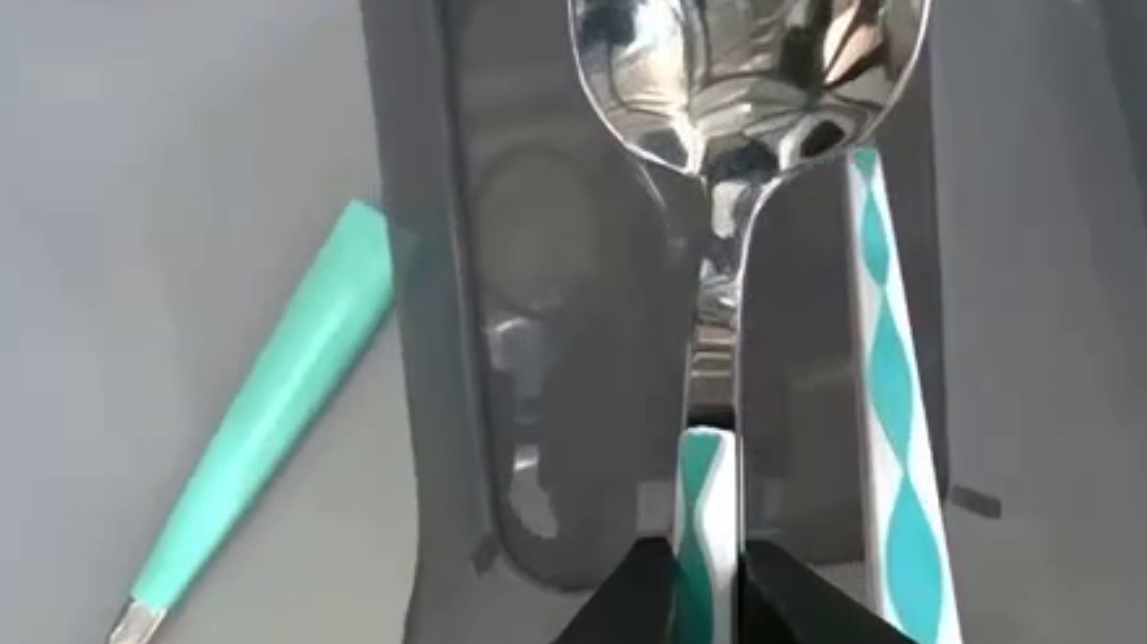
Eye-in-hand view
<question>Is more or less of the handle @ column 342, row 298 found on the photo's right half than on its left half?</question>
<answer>Less.</answer>
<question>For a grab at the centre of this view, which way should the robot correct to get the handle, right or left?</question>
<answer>Left.</answer>
